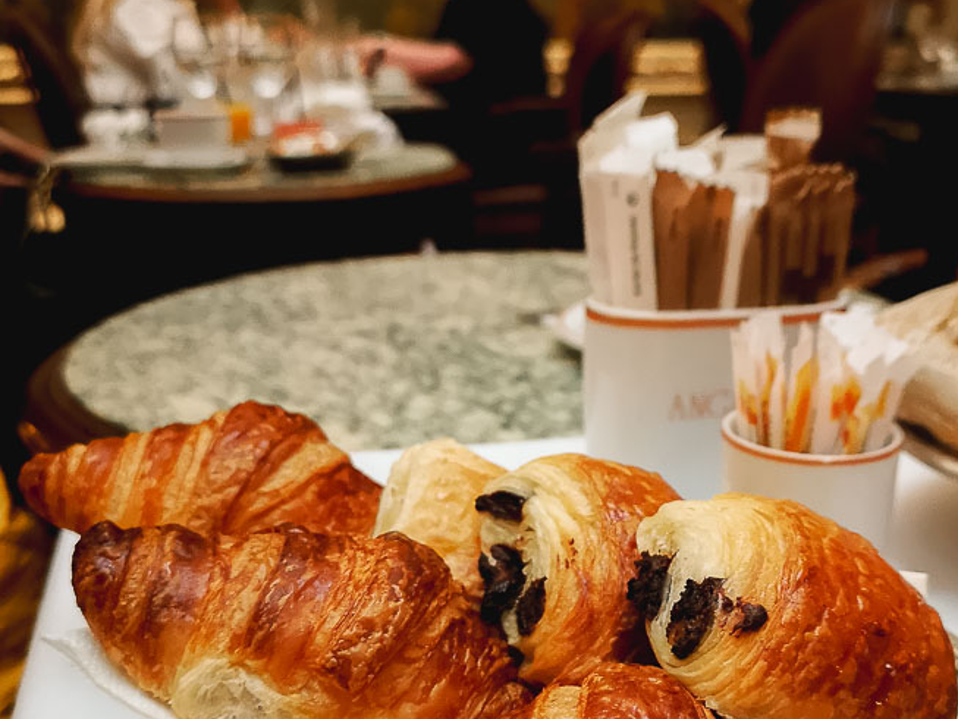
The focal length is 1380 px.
| the drinking glass at column 267, row 60 width estimate | 0.07 m |
